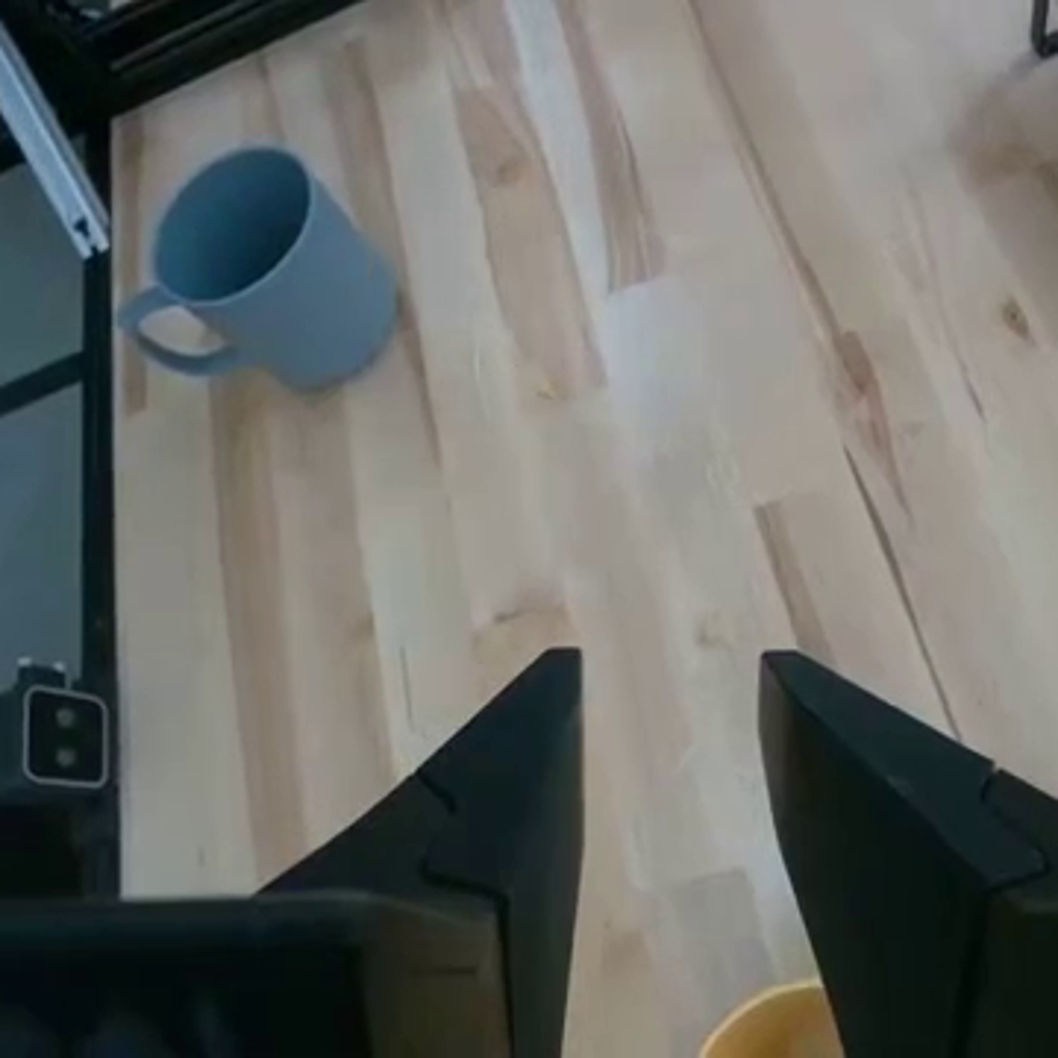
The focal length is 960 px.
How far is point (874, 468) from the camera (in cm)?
39.5
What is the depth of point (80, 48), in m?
0.593
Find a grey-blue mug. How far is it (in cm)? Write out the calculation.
Position in the image: (260, 289)
Opposite edges: (172, 206), (344, 378)
Size in pixels = sqrt((344 - 172)^2 + (378 - 206)^2) = 243 px
True size ≈ 11.0 cm
Distance from the camera = focal length * true size / size in pixels = 960 * 11.0 / 243 = 43.5 cm
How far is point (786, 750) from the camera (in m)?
0.098
